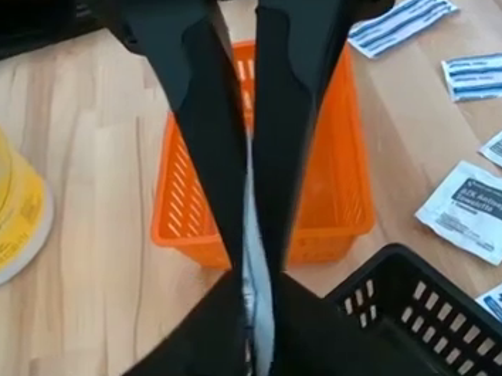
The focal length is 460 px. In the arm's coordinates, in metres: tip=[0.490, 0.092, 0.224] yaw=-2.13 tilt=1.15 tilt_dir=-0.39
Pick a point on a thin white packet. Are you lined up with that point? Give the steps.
Thin white packet: pixel (253, 287)
Where the gripper would land, going straight down: (256, 292)
Error right in the picture ≈ 0.004 m
Error up in the picture ≈ -0.010 m
Picture right, in the arm's axes = (cos(yaw), sin(yaw)) = (cos(-2.13), sin(-2.13)) = (-0.531, -0.848)
Picture up, in the arm's axes = (-sin(yaw), cos(yaw)) = (0.848, -0.531)
Move = error right × picture right + error up × picture up = 0.004 × (-0.531, -0.848) + (-0.010) × (0.848, -0.531) = (-0.011, 0.002) m
Goal = tip + move = (0.490, 0.092) + (-0.011, 0.002) = (0.479, 0.094) m
Length of the move = √((-0.011)² + 0.002²) = 0.011 m
Lined up (within 0.02 m)? 0.011 < 0.02, so yes
